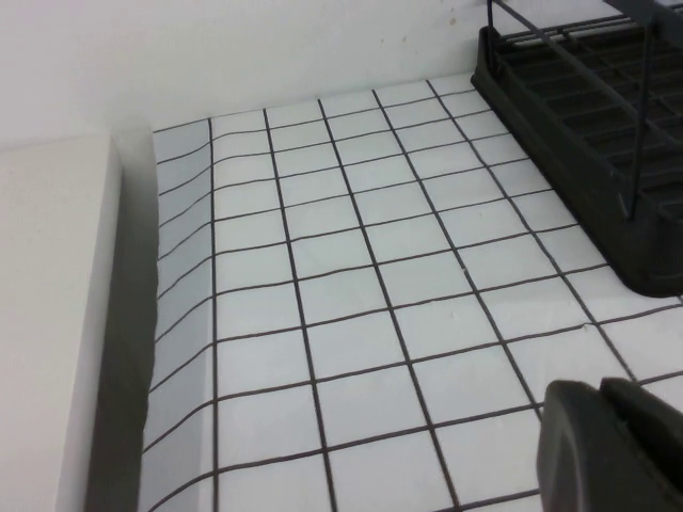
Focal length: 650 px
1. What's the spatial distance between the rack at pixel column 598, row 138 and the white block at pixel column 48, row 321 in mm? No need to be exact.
349
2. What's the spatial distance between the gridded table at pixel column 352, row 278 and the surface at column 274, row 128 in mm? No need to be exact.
194
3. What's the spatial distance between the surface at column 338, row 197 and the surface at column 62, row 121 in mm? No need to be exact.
236
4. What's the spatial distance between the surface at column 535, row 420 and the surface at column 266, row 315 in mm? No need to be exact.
143
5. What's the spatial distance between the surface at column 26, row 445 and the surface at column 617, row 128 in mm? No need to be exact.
394
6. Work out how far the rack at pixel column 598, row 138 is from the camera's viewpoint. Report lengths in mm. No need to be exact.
424
